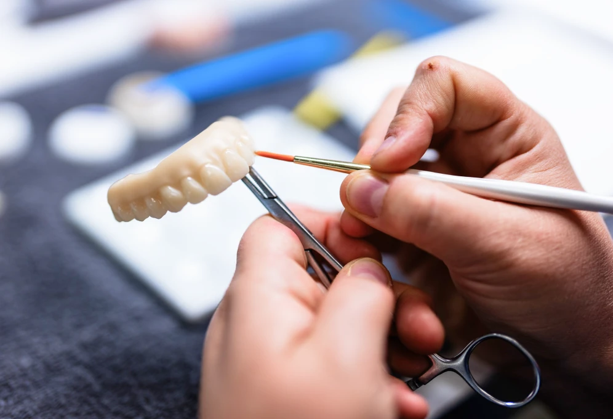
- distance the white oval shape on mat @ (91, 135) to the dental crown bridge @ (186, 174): 16 centimetres
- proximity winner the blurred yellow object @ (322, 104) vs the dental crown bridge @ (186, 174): the dental crown bridge
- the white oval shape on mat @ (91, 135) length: 4 centimetres
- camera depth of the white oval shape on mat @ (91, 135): 44 centimetres
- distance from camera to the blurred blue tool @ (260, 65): 48 centimetres
